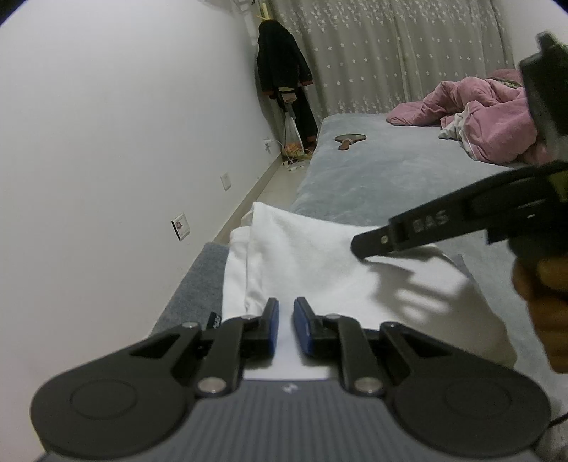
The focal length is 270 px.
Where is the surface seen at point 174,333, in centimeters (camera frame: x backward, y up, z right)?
(-8.5, -3.2, -4.2)

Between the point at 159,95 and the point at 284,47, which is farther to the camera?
the point at 284,47

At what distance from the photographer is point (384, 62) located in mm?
1948

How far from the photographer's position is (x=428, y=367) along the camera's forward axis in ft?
0.20

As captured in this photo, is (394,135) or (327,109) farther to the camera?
(327,109)

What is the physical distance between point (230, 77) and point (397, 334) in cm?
206.3

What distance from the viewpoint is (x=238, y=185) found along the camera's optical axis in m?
1.66

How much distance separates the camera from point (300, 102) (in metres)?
2.28

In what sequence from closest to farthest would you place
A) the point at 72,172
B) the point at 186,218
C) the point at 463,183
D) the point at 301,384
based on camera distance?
the point at 301,384 < the point at 463,183 < the point at 72,172 < the point at 186,218

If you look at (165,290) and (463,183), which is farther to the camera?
(165,290)

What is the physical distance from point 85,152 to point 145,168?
294 millimetres

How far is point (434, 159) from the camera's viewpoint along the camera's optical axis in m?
0.63

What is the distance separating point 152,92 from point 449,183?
3.826 feet

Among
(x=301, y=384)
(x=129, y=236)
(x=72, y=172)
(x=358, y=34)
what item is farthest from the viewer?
(x=358, y=34)

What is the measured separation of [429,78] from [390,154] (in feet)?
6.73

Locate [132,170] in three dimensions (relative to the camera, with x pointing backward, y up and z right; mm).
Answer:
(-832, 278, -591)

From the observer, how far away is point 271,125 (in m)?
2.43

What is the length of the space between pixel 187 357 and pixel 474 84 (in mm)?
1137

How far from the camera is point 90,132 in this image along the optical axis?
62.2cm

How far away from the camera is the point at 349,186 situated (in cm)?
53.9

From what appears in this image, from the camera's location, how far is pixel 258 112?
215.4cm

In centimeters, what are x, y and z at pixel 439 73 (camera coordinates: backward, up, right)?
(-184.5, 165.4, 143.8)

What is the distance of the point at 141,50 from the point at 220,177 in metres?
0.86
